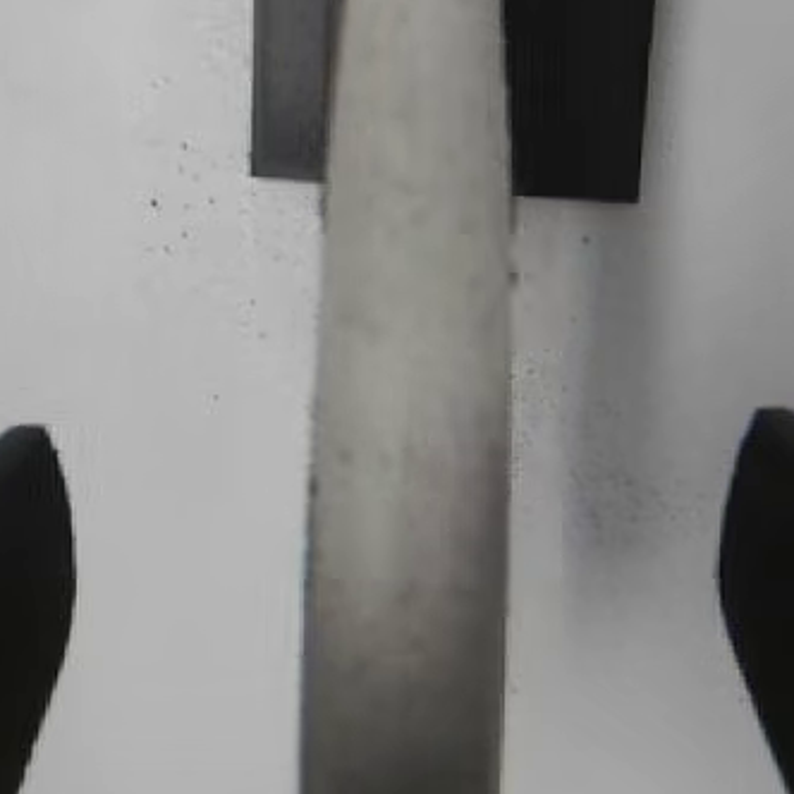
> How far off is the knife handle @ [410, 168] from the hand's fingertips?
1.7 inches from the fingertips.
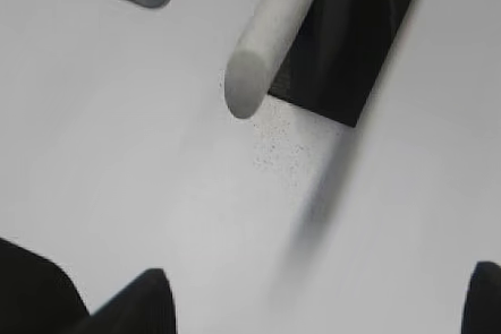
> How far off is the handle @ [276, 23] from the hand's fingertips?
5.8 inches from the fingertips.
